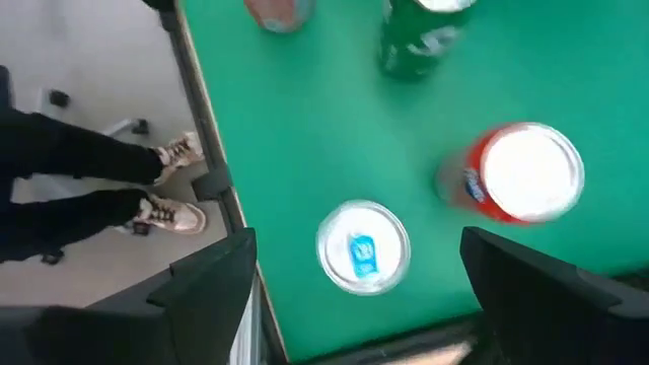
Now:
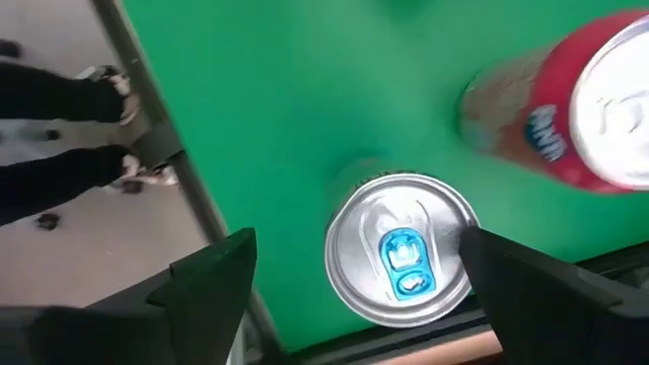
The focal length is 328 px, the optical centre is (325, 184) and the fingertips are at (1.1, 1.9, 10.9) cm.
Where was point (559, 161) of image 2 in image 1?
[484, 202]
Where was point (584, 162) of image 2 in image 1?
[497, 203]
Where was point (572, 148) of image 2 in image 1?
[488, 195]
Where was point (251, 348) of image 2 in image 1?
[263, 360]
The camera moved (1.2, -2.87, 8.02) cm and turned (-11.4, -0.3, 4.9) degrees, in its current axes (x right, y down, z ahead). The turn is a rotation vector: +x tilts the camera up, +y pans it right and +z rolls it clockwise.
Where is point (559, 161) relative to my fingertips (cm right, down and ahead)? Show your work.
In image 1: (484, 202)
Lens distortion: small
Corrected for the turn = (484, 202) rotated by (11.4, 0.3, -4.9) degrees = (486, 122)
Shift in x = 486 - 559 = -73 px
Pixels from centre = 486 - 325 = 161 px
Depth = (focal length × move right - pixels from centre × move ahead) / shift = (328 × 1.2 - 161 × 8.02) / (-73) = (393.6 - 1291.22) / (-73) = -897.62 / (-73) = 12.3 cm
Right of the camera = (x - centre x) × depth / focal length = (559 - 325) × 12.3 / 328 = 8.8 cm
Down from the camera = (y - centre y) × depth / focal length = (161 - 184) × 12.3 / 328 = -0.9 cm
Offset = (right, down, depth) - fingertips = (8.8, -0.9, 12.3) - (1.1, 1.9, 10.9) = (7.7, -2.8, 1.4) cm
Would the fingertips close on that exact spot? no
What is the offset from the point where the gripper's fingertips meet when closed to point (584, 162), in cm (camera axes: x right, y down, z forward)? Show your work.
In image 1: (497, 203)
Lens distortion: small
Corrected for the turn = (497, 203) rotated by (11.4, 0.3, -4.9) degrees = (500, 122)
Shift in x = 500 - 584 = -84 px
Pixels from centre = 500 - 325 = 175 px
Depth = (focal length × move right - pixels from centre × move ahead) / shift = (328 × 1.2 - 175 × 8.02) / (-84) = (393.6 - 1403.5) / (-84) = -1009.9 / (-84) = 12.0 cm
Right of the camera = (x - centre x) × depth / focal length = (584 - 325) × 12.0 / 328 = 9.5 cm
Down from the camera = (y - centre y) × depth / focal length = (162 - 184) × 12.0 / 328 = -0.8 cm
Offset = (right, down, depth) - fingertips = (9.5, -0.8, 12.0) - (1.1, 1.9, 10.9) = (8.4, -2.7, 1.1) cm
Would the fingertips close on that exact spot? no
